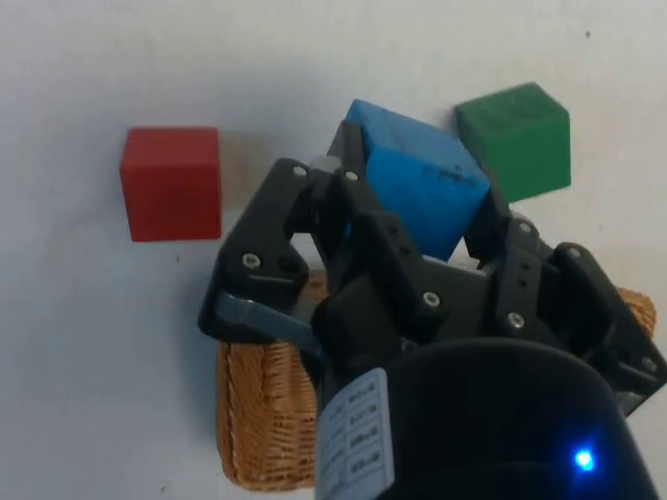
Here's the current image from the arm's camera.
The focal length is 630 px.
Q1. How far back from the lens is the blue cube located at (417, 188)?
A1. 20.7 cm

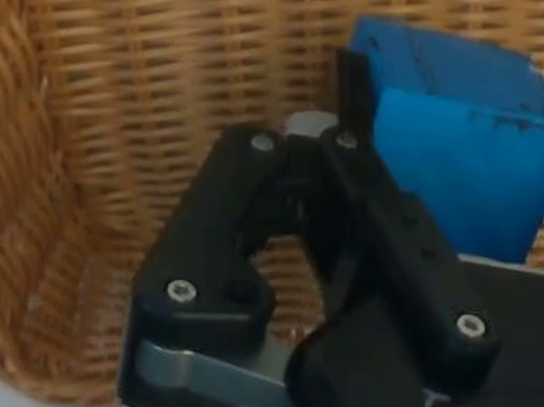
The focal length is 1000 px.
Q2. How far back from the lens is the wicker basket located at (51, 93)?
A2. 32.2 cm

